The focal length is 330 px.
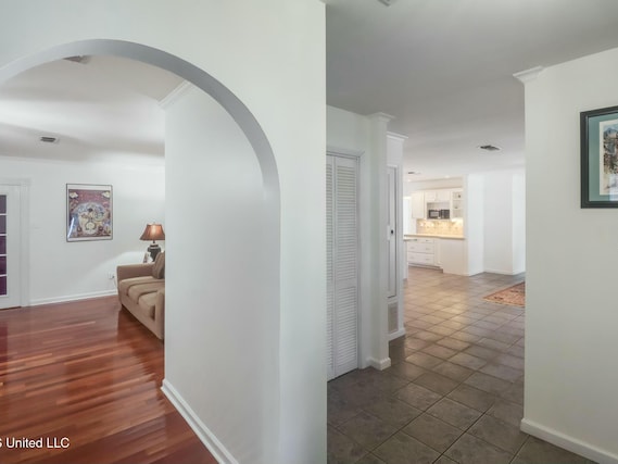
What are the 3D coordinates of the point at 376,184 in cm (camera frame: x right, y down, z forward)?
(67, -47, 321)

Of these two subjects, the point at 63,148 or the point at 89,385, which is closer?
the point at 89,385

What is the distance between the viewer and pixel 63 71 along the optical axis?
2.34 meters

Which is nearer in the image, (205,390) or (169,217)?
(205,390)

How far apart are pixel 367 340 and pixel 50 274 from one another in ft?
18.8

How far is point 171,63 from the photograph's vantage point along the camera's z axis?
1147 mm

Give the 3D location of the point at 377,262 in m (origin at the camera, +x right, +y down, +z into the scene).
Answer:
(0.68, 0.30, 3.23)

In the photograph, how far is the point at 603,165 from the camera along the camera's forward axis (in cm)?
186

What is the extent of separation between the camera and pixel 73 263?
20.1ft

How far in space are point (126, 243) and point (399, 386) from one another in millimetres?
5956

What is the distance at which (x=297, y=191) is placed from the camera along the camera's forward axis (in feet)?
4.71

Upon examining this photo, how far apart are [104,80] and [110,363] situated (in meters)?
2.71

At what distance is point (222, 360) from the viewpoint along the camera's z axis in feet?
6.66

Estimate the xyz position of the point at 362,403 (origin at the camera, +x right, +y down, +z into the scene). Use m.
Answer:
(0.43, 1.36, 2.59)

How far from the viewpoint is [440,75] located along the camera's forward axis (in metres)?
2.20

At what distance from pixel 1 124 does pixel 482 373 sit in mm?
5574

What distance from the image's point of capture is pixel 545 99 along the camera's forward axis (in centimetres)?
207

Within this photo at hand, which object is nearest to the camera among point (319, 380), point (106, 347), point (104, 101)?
point (319, 380)

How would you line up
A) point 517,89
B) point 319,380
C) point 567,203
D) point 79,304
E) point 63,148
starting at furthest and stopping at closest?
point 79,304 → point 63,148 → point 517,89 → point 567,203 → point 319,380

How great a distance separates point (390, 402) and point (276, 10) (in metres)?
2.70

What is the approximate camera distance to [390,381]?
292 cm

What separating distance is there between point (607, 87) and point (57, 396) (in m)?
4.56
